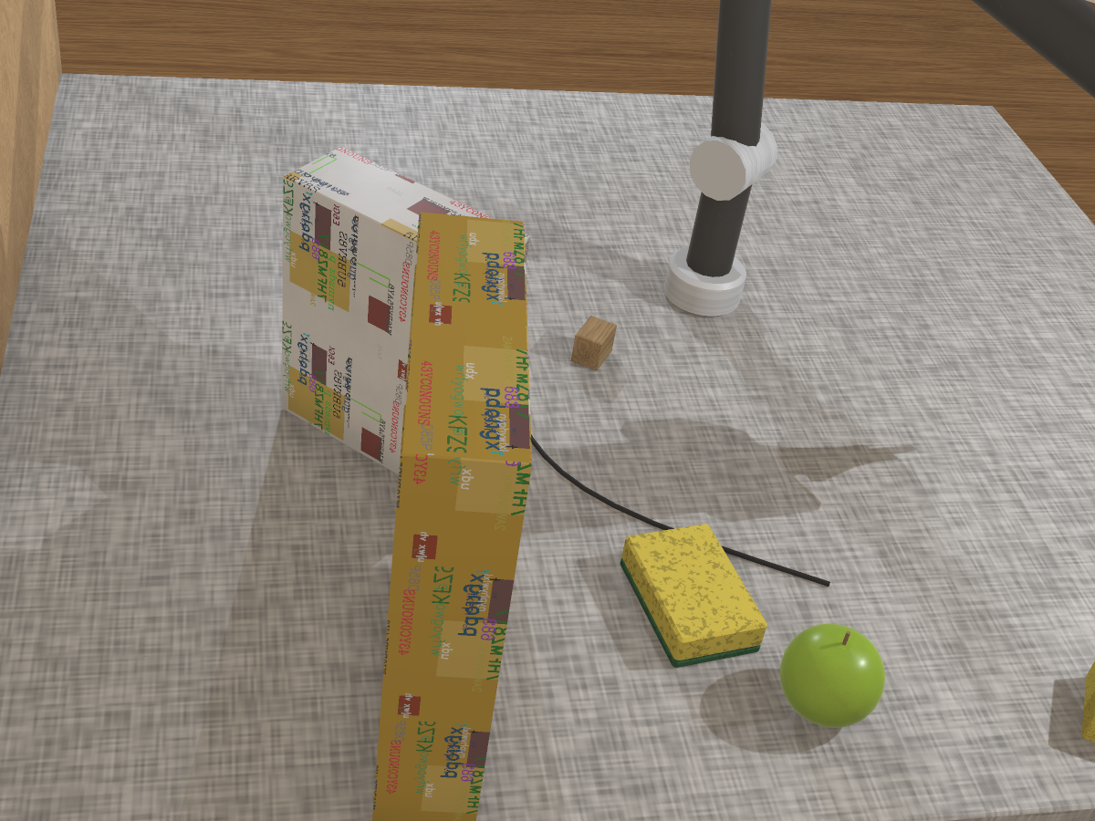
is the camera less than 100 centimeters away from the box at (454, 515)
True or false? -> true
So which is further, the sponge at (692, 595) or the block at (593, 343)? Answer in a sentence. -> Of the sponge at (692, 595) and the block at (593, 343), the camera is farther from the block.
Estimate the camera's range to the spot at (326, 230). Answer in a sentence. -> Along the camera's viewing axis, the spot at (326, 230) is 92.6 centimeters out.
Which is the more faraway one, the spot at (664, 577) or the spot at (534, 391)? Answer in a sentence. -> Of the spot at (664, 577) and the spot at (534, 391), the one sitting further away is the spot at (534, 391).
